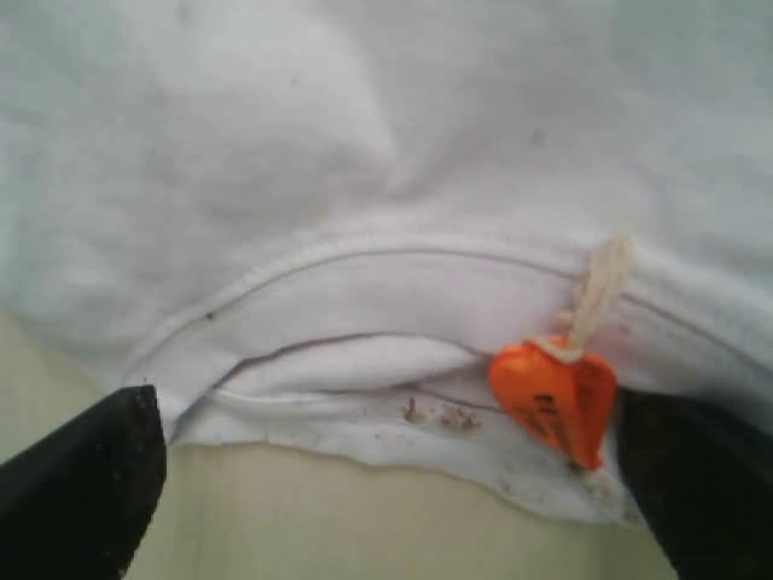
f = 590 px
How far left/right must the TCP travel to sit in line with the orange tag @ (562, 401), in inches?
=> Right by 1.2 in
